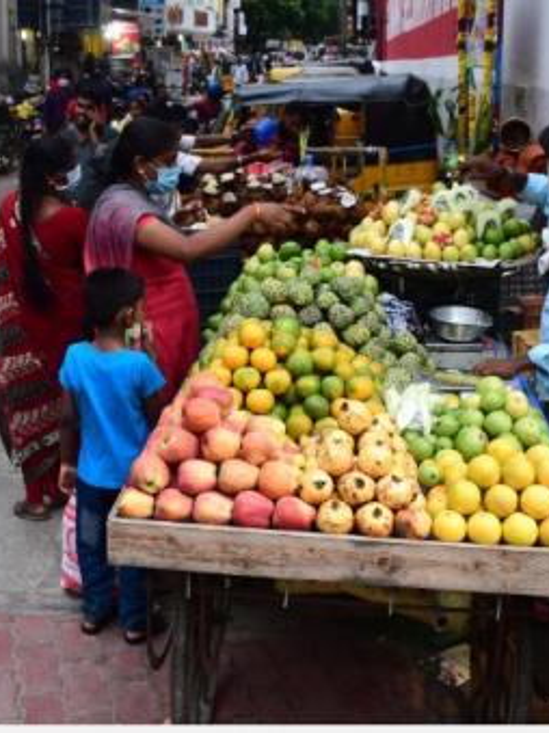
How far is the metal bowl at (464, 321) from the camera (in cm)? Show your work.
Edges: (431, 323), (492, 323)
Real size ≈ 31.0 cm
Size in pixels = 492 - 431 = 61 px
Focal length ≈ 1040 px
Distance from the camera = focal length · real size / size in pixels = 1040 · 31.0 / 61 = 528.5 cm
